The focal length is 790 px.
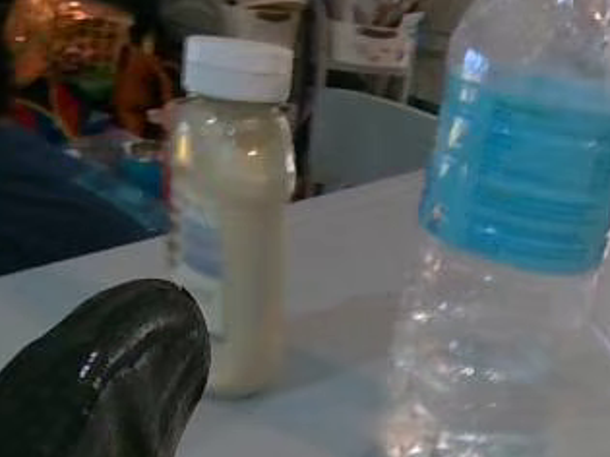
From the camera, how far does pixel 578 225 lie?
218 millimetres

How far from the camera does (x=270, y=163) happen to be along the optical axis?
288mm

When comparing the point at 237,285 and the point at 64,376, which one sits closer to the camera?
the point at 64,376

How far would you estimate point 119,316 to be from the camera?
0.085 meters

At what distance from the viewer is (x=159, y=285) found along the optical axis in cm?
9.6

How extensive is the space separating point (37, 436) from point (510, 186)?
6.98 inches

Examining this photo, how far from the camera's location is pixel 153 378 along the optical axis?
3.29 inches

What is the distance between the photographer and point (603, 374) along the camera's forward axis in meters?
0.368

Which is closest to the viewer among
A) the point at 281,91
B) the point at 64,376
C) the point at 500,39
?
the point at 64,376

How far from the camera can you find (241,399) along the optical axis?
0.318 meters

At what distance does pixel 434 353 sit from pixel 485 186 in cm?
6.0

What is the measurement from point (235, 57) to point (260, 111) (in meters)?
0.020

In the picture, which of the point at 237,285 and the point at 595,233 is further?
the point at 237,285

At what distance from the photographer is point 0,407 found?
69mm

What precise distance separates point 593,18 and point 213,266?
0.508ft

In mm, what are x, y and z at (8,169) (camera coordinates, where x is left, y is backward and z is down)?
(315, -887, -62)

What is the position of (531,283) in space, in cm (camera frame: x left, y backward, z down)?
(-6.6, -22.5, 1.6)

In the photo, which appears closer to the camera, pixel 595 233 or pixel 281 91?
pixel 595 233

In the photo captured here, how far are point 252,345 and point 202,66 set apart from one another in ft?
0.341

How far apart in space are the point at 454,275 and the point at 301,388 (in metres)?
0.114

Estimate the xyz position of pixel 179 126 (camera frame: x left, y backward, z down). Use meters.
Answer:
(0.044, -0.291, -0.036)

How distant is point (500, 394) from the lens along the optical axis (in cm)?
24.2

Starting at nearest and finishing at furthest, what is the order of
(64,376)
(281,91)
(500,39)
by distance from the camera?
(64,376), (500,39), (281,91)
